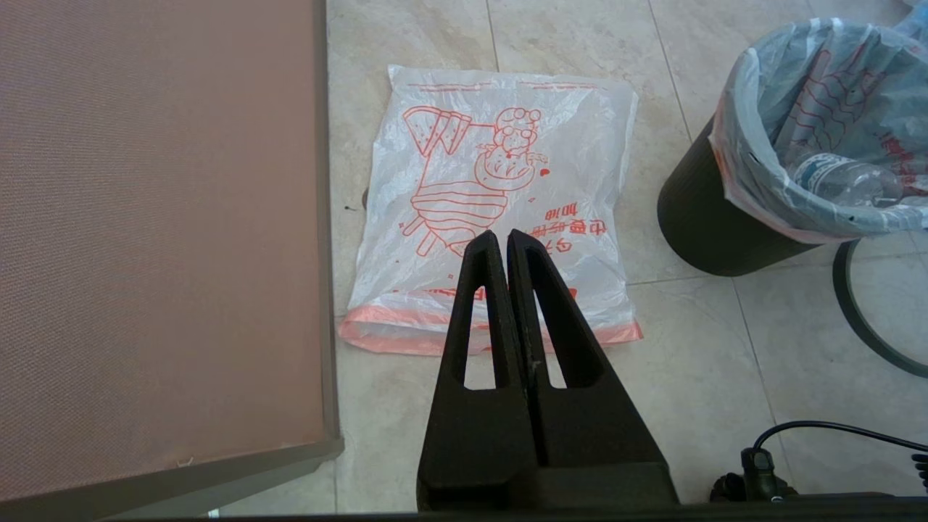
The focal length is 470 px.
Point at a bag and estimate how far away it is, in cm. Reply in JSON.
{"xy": [501, 146], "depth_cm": 74.2}
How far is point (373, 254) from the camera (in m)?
0.664
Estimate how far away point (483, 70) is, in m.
0.845
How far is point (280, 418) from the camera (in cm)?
45.7
